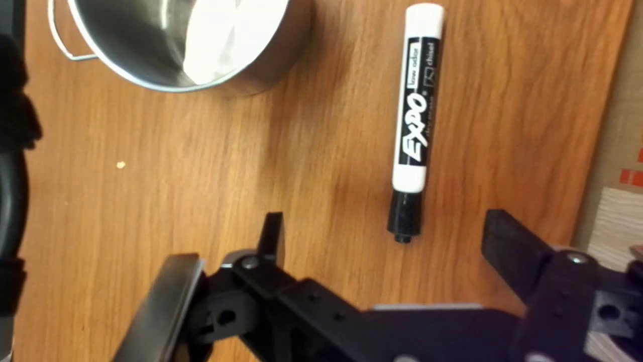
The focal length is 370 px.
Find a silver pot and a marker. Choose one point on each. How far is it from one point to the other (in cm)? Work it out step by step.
Silver pot: at (132, 29), depth ≈ 18.6 cm
Marker: at (425, 91), depth ≈ 18.3 cm
Offset across the image ≈ 15.0 cm
Depth offset = 18.6 - 18.3 = 0.3 cm
Distance = sqrt(offset across the image^2 + depth offset^2) = sqrt(15.0^2 + 0.3^2) = 15.0 cm
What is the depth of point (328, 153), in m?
0.212
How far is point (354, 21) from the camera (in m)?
0.199
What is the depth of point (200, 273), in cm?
10.8
